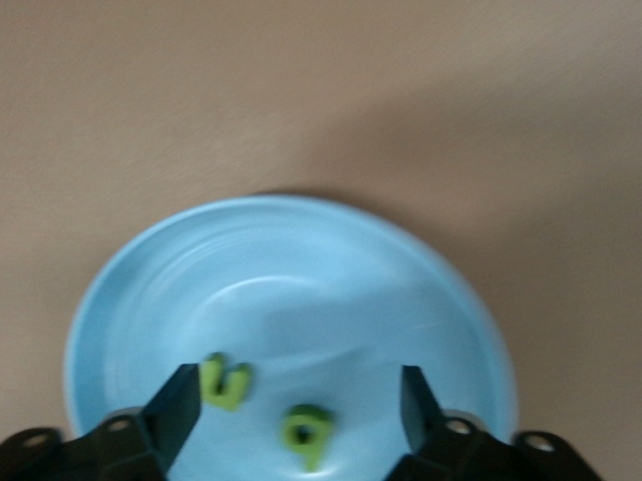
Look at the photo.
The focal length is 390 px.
Does the blue plate near 301,291 lie closer than 3 centimeters to the tips of the claw?
A) Yes
B) No
B)
